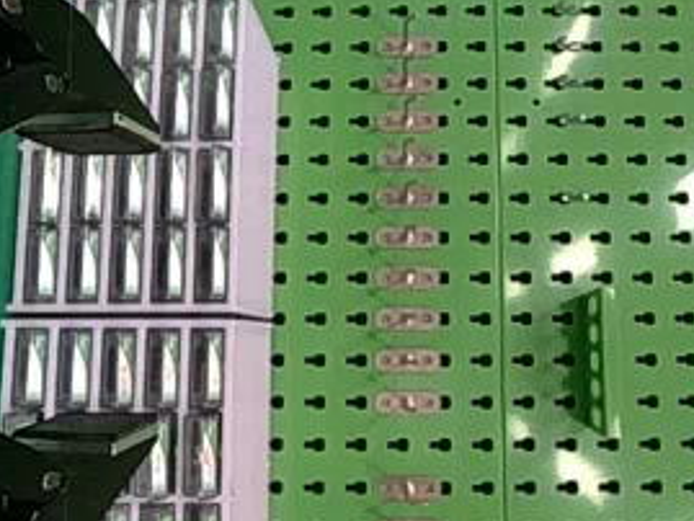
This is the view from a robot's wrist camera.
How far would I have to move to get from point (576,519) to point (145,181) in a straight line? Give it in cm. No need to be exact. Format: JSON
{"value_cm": 60}
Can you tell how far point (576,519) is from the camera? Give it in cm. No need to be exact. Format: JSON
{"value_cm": 61}
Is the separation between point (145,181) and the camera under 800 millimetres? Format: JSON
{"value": true}
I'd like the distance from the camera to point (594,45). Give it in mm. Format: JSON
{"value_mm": 704}
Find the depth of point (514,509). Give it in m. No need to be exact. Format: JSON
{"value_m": 0.62}
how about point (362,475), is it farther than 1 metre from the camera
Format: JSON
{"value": false}
